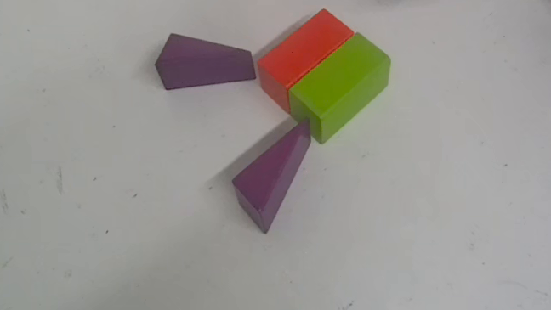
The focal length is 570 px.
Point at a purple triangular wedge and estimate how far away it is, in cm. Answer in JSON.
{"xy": [193, 61], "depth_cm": 37.1}
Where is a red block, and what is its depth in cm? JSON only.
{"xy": [323, 33], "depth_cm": 36.8}
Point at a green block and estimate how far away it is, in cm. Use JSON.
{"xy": [346, 79], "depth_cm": 34.9}
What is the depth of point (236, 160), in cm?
36.3
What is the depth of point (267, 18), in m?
0.420
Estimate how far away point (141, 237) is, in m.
0.343
